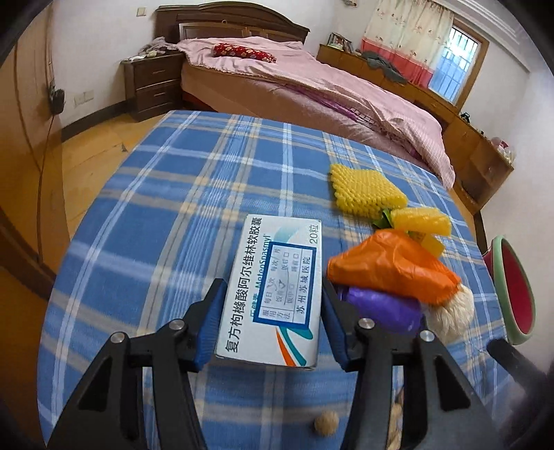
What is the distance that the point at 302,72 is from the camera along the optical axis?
104.5 cm

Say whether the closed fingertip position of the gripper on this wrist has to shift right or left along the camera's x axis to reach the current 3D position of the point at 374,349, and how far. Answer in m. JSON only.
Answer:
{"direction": "right", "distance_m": 0.036}

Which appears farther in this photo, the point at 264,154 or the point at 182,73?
the point at 182,73

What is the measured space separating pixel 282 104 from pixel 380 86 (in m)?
2.461

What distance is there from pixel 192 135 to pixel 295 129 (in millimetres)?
163

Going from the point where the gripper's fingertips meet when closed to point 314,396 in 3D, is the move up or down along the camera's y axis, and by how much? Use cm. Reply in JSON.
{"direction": "down", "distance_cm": 7.2}

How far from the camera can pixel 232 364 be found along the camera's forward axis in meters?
0.109

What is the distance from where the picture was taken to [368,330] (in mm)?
72

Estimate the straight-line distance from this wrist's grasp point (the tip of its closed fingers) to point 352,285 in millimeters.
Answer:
56

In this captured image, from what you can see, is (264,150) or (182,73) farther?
(182,73)

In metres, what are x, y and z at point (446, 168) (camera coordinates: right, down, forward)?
(0.686, -0.240, 0.618)

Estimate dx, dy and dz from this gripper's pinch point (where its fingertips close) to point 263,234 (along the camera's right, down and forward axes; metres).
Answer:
(-0.007, -0.032, 0.002)

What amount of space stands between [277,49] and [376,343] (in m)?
2.330

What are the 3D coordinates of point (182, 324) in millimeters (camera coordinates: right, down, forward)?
(-37, 39, 74)

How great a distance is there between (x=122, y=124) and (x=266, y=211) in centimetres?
176.3

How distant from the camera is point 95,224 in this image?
140mm

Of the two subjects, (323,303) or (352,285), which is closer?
(323,303)

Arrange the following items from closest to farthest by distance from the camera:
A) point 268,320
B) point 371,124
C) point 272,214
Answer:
point 268,320 → point 272,214 → point 371,124

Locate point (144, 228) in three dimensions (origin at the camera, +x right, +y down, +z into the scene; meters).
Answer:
(-0.107, 0.000, 0.152)

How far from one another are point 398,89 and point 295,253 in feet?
10.746

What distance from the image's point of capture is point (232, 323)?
0.096 m

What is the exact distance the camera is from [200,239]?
15.9cm

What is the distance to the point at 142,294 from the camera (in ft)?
0.399

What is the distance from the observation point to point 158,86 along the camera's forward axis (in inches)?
45.11

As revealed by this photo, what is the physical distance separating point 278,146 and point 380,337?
0.838 ft

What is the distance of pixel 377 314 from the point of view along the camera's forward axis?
0.125 meters

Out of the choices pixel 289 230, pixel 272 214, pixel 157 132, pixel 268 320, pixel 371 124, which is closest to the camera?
pixel 268 320
